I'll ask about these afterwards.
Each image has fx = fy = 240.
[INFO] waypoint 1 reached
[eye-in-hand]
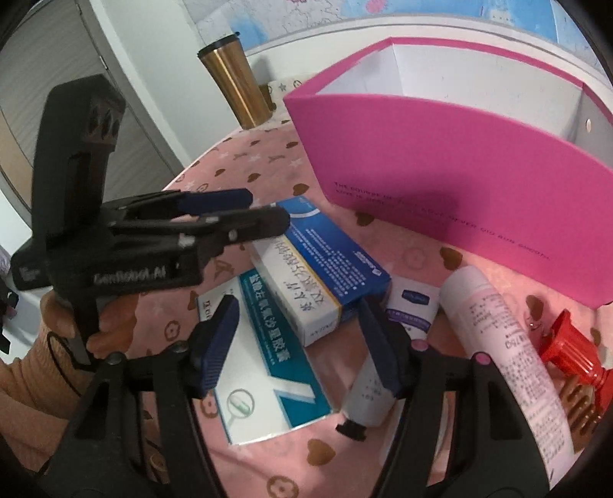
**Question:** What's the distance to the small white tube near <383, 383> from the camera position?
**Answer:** 7.2 cm

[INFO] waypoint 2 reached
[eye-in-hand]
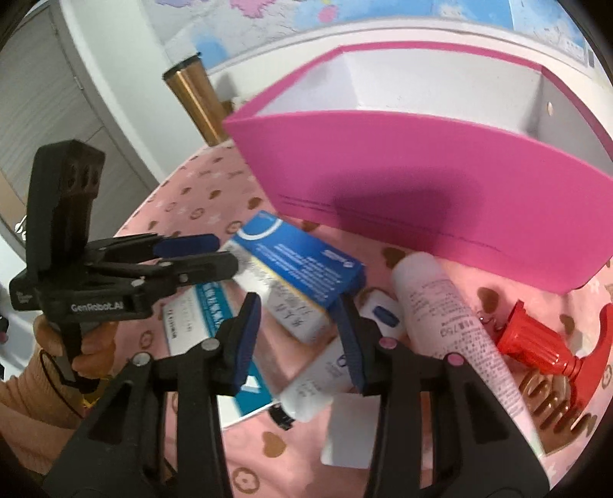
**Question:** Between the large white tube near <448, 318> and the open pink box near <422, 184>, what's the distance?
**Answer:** 7.0 cm

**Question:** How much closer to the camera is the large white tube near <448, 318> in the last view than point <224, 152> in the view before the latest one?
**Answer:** 28.4 cm

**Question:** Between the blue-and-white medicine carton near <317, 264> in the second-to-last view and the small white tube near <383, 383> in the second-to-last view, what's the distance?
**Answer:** 7.9 cm

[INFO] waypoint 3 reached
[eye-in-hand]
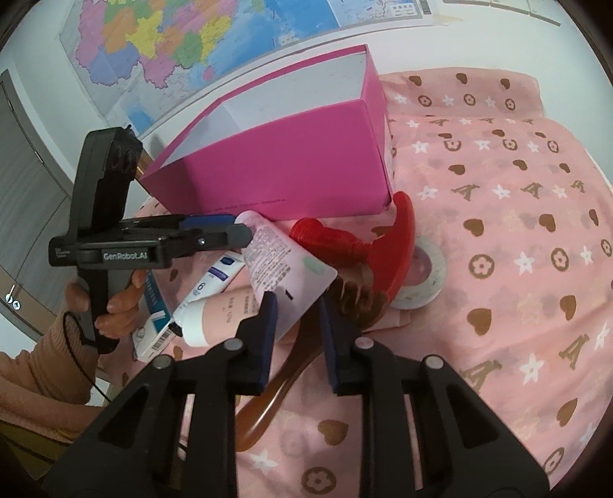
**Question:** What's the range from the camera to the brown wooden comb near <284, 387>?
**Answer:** 12.2 cm

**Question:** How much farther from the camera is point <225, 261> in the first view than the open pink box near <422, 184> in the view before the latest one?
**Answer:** 10.2 cm

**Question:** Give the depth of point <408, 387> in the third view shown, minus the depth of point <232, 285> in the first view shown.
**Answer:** -10.8 cm

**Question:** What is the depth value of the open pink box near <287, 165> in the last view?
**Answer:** 18.0 cm

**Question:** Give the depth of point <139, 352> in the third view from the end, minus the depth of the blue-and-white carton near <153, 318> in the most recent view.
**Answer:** -3.0 cm

